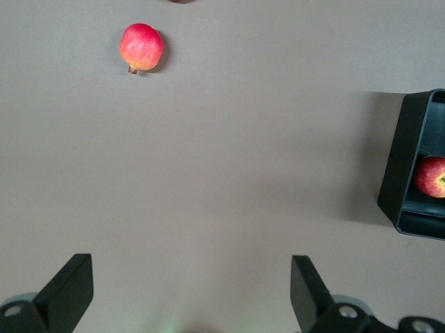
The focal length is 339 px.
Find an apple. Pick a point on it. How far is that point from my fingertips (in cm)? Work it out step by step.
Where the fingertips would meet: pixel (191, 273), depth ≈ 16.4 cm
Apple: pixel (439, 177), depth ≈ 57.3 cm
Forward = object depth − fingertip depth = 57.3 − 16.4 = 40.9 cm
Right of the fingertips ≈ 39.8 cm
Down from the fingertips ≈ -0.7 cm
Distance = √(forward² + right² + down²) = √(40.9² + 39.8² + (-0.7)²) = 57.1 cm
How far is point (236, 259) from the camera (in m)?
0.695
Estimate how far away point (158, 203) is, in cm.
68.6
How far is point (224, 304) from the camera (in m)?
0.715
